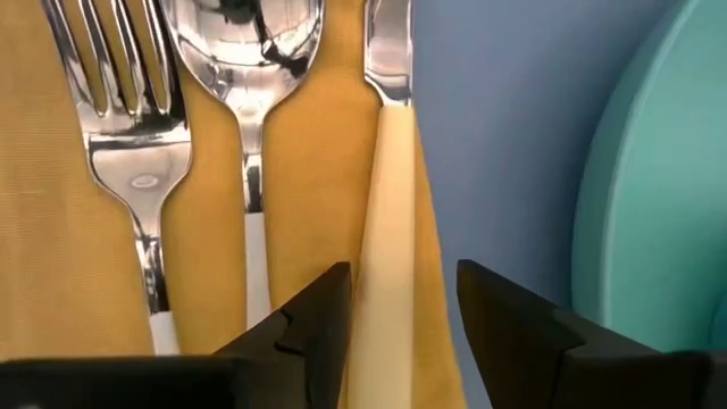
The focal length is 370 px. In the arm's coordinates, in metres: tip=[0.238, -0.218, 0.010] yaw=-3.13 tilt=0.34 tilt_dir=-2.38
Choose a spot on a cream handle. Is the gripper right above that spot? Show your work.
Cream handle: pixel (386, 228)
Going straight down, the gripper lands at: (400, 272)
Offset right in the image ~ -0.005 m
Offset up in the image ~ 0.013 m
Image right, in the arm's axes = (cos(yaw), sin(yaw)) = (cos(-3.13), sin(-3.13)) = (-1.000, -0.012)
Image up, in the arm's axes = (-sin(yaw), cos(yaw)) = (0.012, -1.000)
Move = offset right * image right + offset up * image up = -0.005 * (-1.000, -0.012) + 0.013 * (0.012, -1.000) = (0.005, -0.013) m
New position = tip + move = (0.238, -0.218) + (0.005, -0.013) = (0.243, -0.231) m
Distance to move = sqrt(0.005**2 + (-0.013)**2) = 0.014 m
Lined up (within 0.02 m)? 0.014 < 0.02, so yes
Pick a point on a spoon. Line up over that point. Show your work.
Spoon: pixel (244, 68)
Going straight down, the gripper lands at: (400, 272)
Offset right in the image ~ -0.043 m
Offset up in the image ~ 0.059 m
Image right, in the arm's axes = (cos(yaw), sin(yaw)) = (cos(-3.13), sin(-3.13)) = (-1.000, -0.012)
Image up, in the arm's axes = (-sin(yaw), cos(yaw)) = (0.012, -1.000)
Move = offset right * image right + offset up * image up = -0.043 * (-1.000, -0.012) + 0.059 * (0.012, -1.000) = (0.044, -0.058) m
New position = tip + move = (0.238, -0.218) + (0.044, -0.058) = (0.282, -0.276) m
Distance to move = sqrt(0.044**2 + (-0.058)**2) = 0.073 m
Lined up before moving (within 0.02 m)? 0.073 >= 0.02, so no
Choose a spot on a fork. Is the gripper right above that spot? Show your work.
Fork: pixel (131, 136)
Going straight down, the gripper lands at: (400, 272)
Offset right in the image ~ -0.074 m
Offset up in the image ~ 0.040 m
Image right, in the arm's axes = (cos(yaw), sin(yaw)) = (cos(-3.13), sin(-3.13)) = (-1.000, -0.012)
Image up, in the arm's axes = (-sin(yaw), cos(yaw)) = (0.012, -1.000)
Move = offset right * image right + offset up * image up = -0.074 * (-1.000, -0.012) + 0.040 * (0.012, -1.000) = (0.074, -0.039) m
New position = tip + move = (0.238, -0.218) + (0.074, -0.039) = (0.312, -0.257) m
Distance to move = sqrt(0.074**2 + (-0.039)**2) = 0.084 m
Lined up (within 0.02 m)? 0.084 >= 0.02, so no
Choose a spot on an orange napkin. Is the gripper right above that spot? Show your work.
Orange napkin: pixel (46, 228)
Going straight down, the gripper lands at: (400, 272)
Offset right in the image ~ -0.096 m
Offset up in the image ~ 0.015 m
Image right, in the arm's axes = (cos(yaw), sin(yaw)) = (cos(-3.13), sin(-3.13)) = (-1.000, -0.012)
Image up, in the arm's axes = (-sin(yaw), cos(yaw)) = (0.012, -1.000)
Move = offset right * image right + offset up * image up = -0.096 * (-1.000, -0.012) + 0.015 * (0.012, -1.000) = (0.096, -0.014) m
New position = tip + move = (0.238, -0.218) + (0.096, -0.014) = (0.334, -0.232) m
Distance to move = sqrt(0.096**2 + (-0.014)**2) = 0.097 m
Lined up (within 0.02 m)? 0.097 >= 0.02, so no
